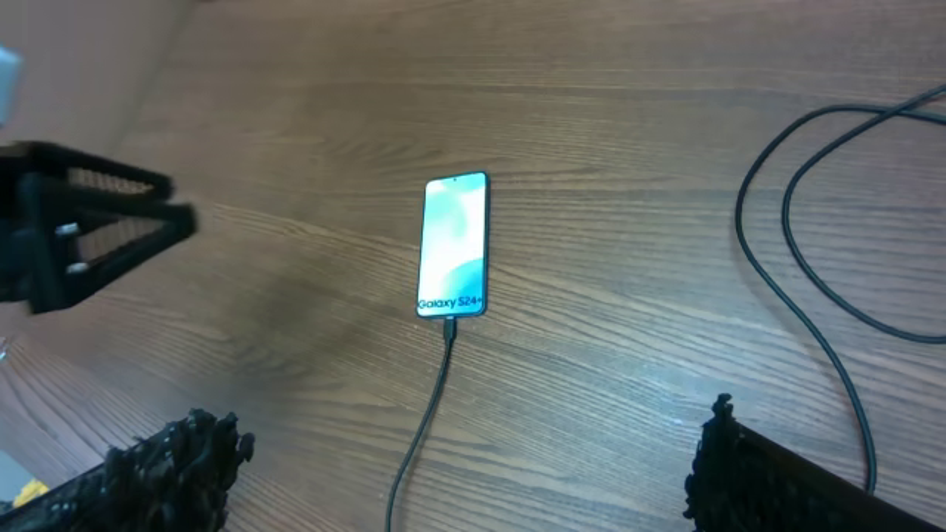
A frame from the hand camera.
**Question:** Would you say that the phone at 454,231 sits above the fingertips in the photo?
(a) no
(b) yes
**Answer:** (b)

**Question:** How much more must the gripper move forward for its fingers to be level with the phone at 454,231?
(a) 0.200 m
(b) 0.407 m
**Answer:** (b)

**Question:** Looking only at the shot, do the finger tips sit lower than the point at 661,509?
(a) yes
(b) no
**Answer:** (b)

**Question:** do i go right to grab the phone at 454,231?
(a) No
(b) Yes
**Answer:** (a)

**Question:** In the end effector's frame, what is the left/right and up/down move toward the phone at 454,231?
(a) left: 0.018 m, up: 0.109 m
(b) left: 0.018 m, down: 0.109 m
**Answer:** (b)

